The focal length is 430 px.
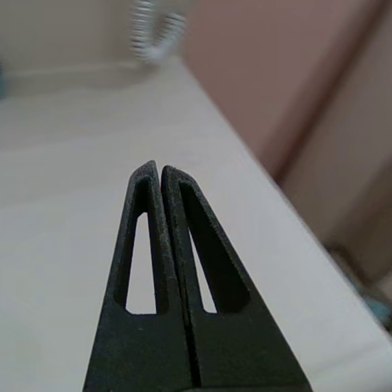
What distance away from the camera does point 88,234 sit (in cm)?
39.9

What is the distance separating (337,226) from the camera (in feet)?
2.975

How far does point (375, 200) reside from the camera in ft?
2.938

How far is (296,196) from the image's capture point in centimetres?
98.4

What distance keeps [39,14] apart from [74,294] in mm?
328

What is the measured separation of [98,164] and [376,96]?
20.79 inches

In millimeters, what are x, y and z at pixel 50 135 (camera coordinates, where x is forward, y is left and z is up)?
(467, 164, 68)

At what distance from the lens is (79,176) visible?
1.444ft

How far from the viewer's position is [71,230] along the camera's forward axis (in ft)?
1.300

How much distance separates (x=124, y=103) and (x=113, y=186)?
0.139m

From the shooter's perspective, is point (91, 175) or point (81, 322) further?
point (91, 175)

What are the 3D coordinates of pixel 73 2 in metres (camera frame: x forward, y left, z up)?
(0.487, 0.144, 0.228)

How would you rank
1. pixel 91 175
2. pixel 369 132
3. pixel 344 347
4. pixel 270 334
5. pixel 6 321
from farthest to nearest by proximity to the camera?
pixel 369 132, pixel 91 175, pixel 344 347, pixel 6 321, pixel 270 334

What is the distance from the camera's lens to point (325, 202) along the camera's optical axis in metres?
0.913

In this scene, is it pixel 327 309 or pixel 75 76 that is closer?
pixel 327 309

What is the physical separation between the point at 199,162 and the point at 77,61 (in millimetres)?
215

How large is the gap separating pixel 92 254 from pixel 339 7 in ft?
1.900

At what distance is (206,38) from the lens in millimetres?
641

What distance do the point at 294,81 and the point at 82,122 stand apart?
447mm

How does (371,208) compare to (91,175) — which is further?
(371,208)

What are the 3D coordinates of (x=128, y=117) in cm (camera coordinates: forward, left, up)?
(51.9, 8.4, 9.7)

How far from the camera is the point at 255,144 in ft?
2.934

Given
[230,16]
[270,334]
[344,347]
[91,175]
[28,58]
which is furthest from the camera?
[230,16]
